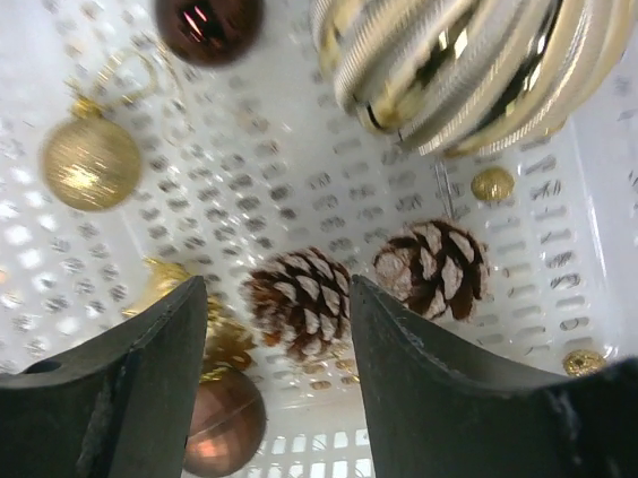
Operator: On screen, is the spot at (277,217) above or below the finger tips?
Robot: Above
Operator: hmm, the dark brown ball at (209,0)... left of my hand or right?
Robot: Left
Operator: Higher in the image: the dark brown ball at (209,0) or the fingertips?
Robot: The dark brown ball at (209,0)
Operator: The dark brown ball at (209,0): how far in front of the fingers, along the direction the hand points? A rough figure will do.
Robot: Around 7 cm
